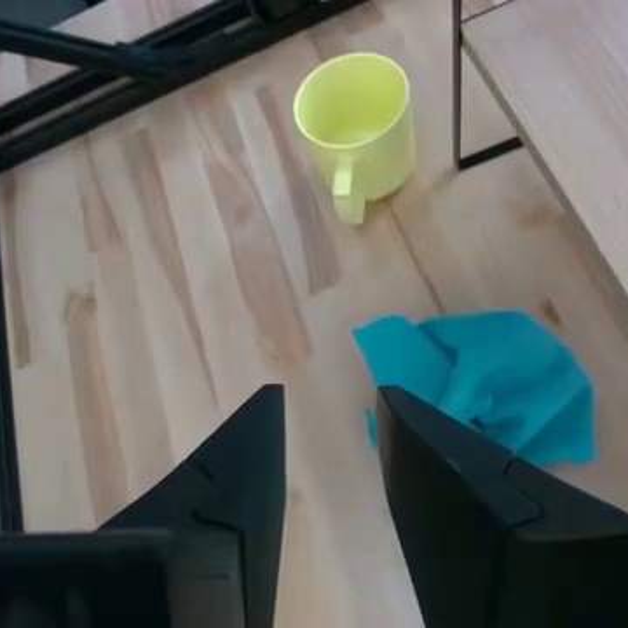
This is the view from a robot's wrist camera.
Would the yellow mug go between two walls 3 cm apart? Answer yes or no.
no
How far from the camera would you say the handle is? (Unit: cm) Reply in plain English.
From the lens, the handle is about 43.0 cm away.
how long is the thing, the yellow mug
(Unit: cm) Reply in plain English.
The estimate for the length of the yellow mug is 11.2 cm.
Which one is more in the foreground, the yellow mug or the teal cloth? Reply in plain English.
Of the yellow mug and the teal cloth, the one in front from the camera's view is the teal cloth.
